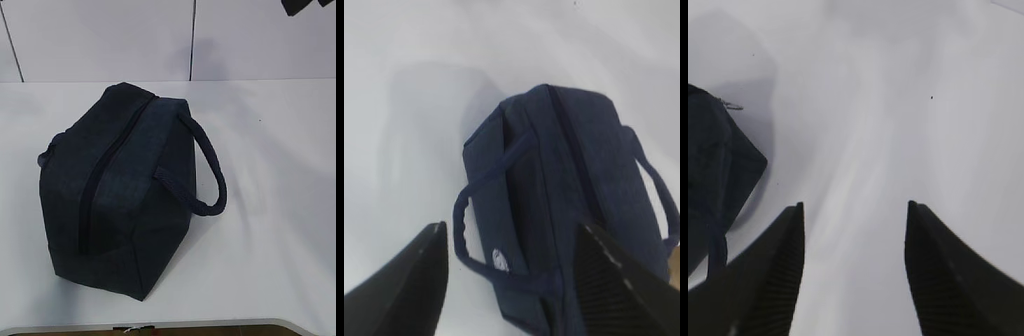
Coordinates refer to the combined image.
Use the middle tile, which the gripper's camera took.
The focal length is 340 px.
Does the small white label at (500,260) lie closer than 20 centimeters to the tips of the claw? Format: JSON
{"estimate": false}
